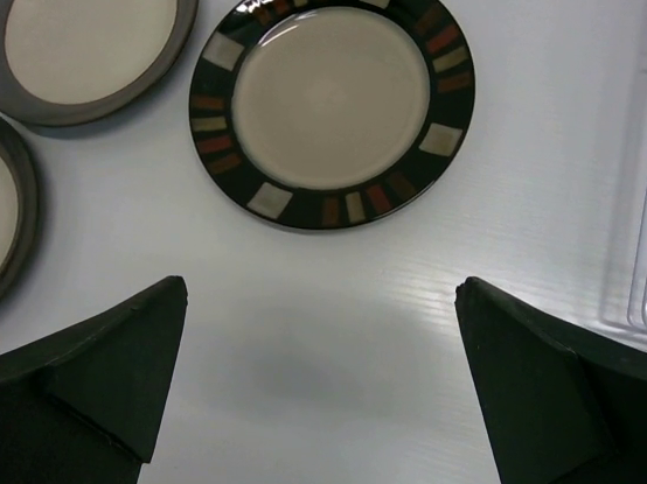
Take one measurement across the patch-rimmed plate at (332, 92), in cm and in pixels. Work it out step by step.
True span ≈ 22.4 cm
Edge pixels: (189, 96), (474, 96)
Apparent span = 474 - 189 = 285 px
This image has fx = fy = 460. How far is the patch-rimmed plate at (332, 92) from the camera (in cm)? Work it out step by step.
Depth = focal length · true span / apparent span = 460 · 22.4 / 285 = 36.2 cm
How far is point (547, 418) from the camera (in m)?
0.089
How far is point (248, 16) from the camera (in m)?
0.385
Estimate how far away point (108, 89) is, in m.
0.411
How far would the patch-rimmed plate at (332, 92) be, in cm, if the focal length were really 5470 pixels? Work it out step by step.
Depth = focal length · true span / apparent span = 5470 · 22.4 / 285 = 429.9 cm
